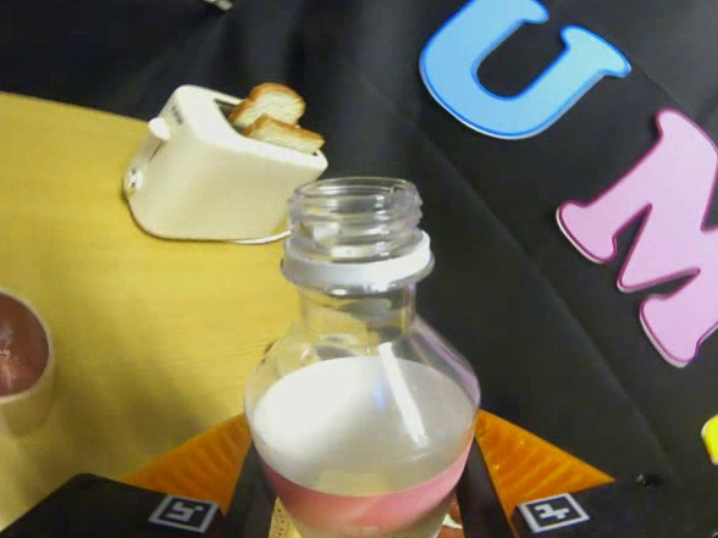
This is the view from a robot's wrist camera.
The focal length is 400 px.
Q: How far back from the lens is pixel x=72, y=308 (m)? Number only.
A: 0.289
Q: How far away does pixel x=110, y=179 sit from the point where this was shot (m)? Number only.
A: 0.446
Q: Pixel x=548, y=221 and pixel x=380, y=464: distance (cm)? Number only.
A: 56.0
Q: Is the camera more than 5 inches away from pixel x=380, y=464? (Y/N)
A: N
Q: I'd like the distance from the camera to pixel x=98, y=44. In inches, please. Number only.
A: 28.0
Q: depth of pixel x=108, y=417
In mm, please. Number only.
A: 243
